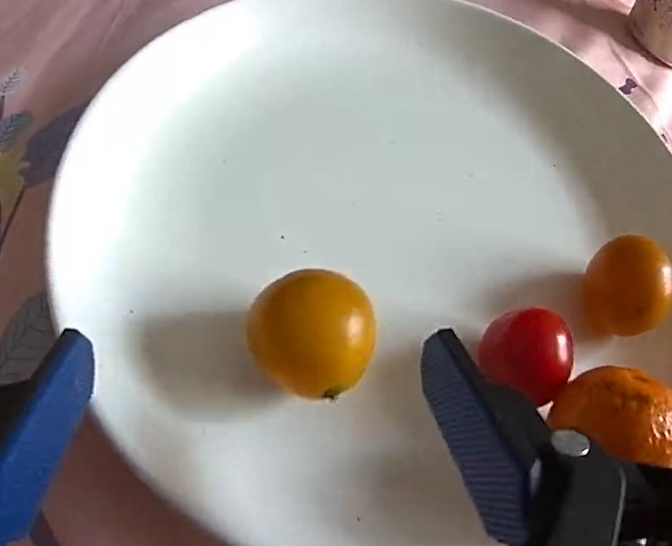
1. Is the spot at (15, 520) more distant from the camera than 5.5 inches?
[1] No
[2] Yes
1
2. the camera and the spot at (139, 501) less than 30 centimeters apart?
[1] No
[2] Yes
2
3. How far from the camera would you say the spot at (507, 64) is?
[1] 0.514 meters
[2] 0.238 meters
2
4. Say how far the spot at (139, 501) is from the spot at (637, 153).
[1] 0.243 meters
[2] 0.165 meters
1
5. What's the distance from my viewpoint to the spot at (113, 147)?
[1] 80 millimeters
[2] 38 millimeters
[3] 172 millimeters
3
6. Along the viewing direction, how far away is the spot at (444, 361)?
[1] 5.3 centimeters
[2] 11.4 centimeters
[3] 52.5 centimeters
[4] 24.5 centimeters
2
